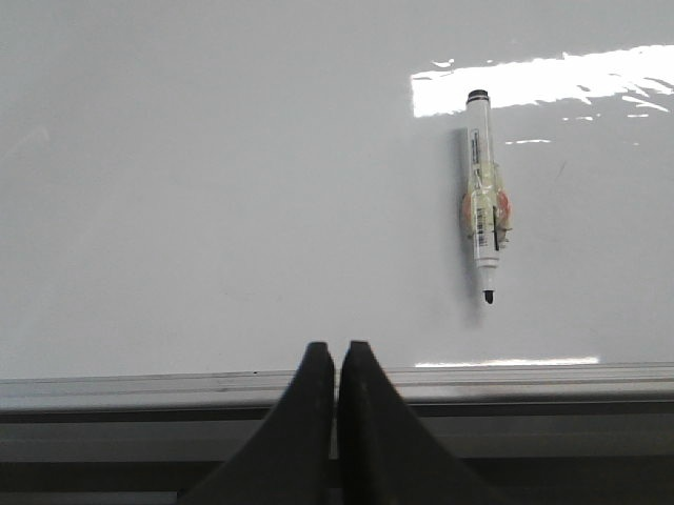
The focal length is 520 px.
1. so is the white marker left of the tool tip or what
No
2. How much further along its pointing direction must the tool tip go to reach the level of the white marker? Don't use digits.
Twenty-one centimetres
